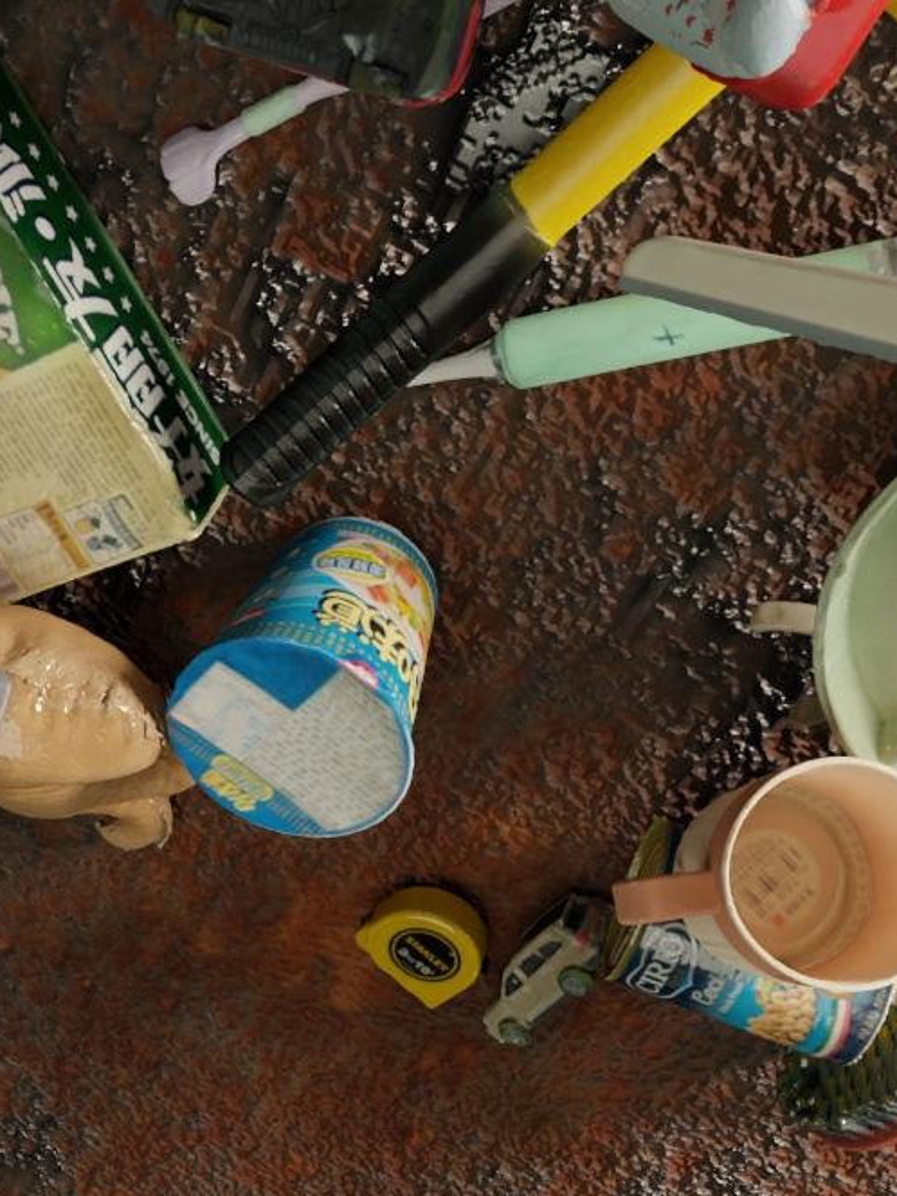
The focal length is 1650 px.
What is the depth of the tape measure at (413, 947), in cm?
80.2
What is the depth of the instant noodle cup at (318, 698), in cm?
66.8
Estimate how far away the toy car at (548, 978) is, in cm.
78.5
